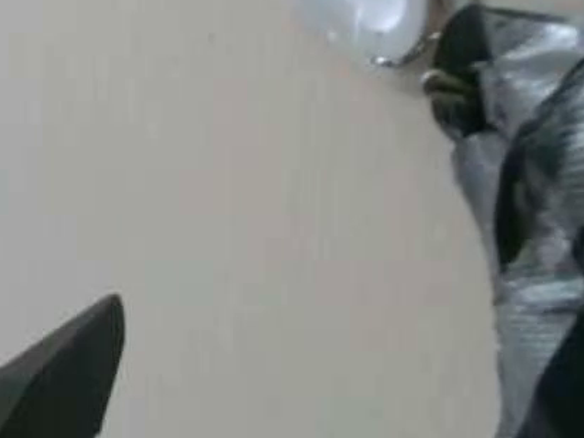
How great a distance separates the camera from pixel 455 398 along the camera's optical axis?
0.684ft

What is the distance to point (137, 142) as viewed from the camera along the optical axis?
0.952ft

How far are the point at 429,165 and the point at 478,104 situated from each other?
0.131ft

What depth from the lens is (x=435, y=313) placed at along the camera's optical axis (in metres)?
0.200

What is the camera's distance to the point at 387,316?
216 mm

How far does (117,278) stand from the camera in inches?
14.26

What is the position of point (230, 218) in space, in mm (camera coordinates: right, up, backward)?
(-22, 0, -261)

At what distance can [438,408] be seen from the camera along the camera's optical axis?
21.6 centimetres

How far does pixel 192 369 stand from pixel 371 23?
20.5 centimetres

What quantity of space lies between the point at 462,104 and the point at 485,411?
0.284ft

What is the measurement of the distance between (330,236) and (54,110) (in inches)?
6.76

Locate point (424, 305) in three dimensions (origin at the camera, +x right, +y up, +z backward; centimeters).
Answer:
(4.0, -1.9, -20.3)

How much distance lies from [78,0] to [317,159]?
12.2 centimetres

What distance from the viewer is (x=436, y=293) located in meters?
0.196

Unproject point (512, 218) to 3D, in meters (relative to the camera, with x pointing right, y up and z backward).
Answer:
(0.043, 0.000, -0.131)

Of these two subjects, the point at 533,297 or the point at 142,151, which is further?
the point at 142,151

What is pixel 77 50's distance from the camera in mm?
294

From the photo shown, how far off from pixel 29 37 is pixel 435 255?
0.215 meters

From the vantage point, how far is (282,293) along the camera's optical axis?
10.08 inches
